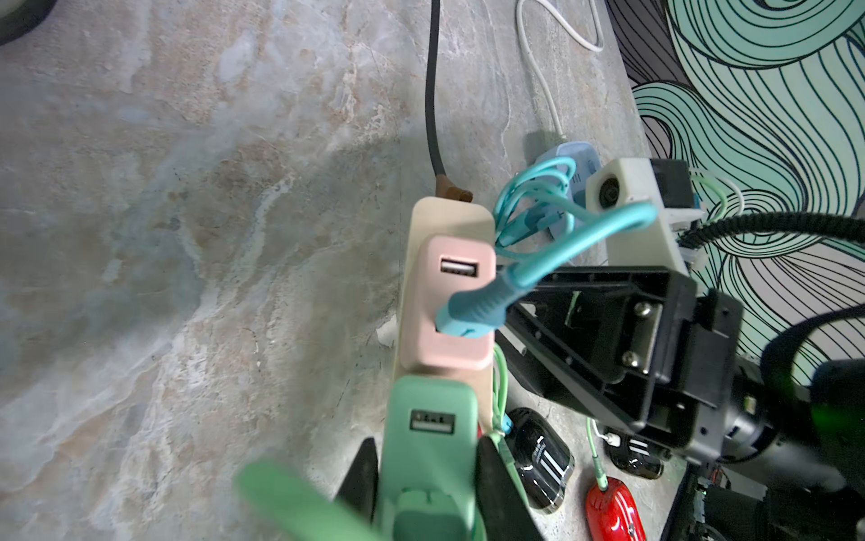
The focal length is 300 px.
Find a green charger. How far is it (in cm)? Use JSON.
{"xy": [425, 504], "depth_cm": 7.6}
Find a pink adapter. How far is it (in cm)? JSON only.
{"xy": [454, 265], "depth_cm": 9.8}
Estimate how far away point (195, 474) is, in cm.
14.7
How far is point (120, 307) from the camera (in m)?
0.140
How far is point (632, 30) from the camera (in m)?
0.520
